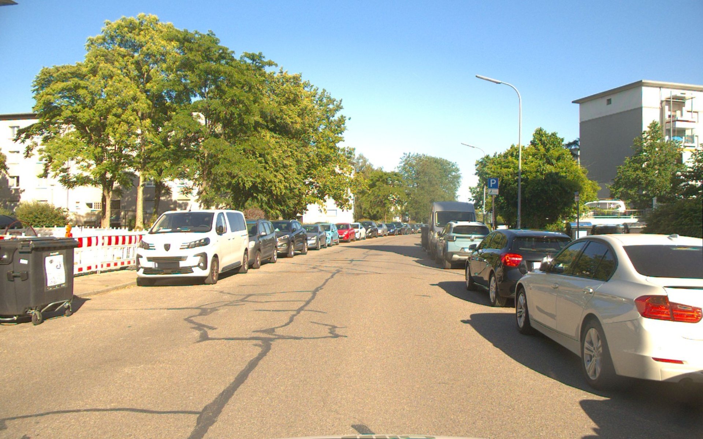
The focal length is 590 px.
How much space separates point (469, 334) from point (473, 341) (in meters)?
0.47

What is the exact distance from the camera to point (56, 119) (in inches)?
1651

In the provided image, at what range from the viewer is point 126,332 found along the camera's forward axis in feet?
27.2

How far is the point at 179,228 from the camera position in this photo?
50.1 feet

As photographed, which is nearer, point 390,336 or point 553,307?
point 553,307

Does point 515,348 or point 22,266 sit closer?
point 515,348

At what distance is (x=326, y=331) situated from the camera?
27.0 feet

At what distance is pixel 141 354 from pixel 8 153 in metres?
73.3

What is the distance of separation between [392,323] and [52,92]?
39.9m

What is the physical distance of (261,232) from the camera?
2071cm

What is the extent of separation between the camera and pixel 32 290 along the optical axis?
892 centimetres

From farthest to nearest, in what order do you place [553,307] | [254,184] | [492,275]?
1. [254,184]
2. [492,275]
3. [553,307]

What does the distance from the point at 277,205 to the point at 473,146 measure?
20128 mm

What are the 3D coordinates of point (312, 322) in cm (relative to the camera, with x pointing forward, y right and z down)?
(891, -67, 153)

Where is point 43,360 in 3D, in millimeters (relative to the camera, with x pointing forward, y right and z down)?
(6688, -3551, 1554)

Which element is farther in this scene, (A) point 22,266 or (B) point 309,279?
(B) point 309,279

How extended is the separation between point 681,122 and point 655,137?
7293 mm

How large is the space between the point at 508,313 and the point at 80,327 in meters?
6.87

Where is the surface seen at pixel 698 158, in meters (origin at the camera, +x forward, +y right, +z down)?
(58.17, 33.54, -5.35)

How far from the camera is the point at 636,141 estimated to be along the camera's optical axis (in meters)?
60.9

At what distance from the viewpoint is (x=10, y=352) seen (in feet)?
23.4

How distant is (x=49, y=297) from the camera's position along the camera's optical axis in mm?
9392

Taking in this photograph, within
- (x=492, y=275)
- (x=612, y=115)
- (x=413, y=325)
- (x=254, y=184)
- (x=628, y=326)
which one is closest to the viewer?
(x=628, y=326)
